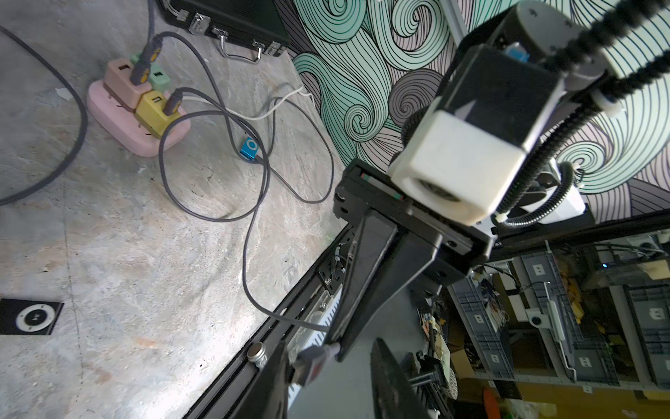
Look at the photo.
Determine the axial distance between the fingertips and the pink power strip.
0.260 meters

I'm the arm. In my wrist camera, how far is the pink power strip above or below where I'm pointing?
up: 0.055 meters

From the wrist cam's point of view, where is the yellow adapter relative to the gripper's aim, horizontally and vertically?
left: 0.233 meters, then up: 0.059 meters

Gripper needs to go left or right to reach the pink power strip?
left

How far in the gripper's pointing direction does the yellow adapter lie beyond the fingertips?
0.264 meters

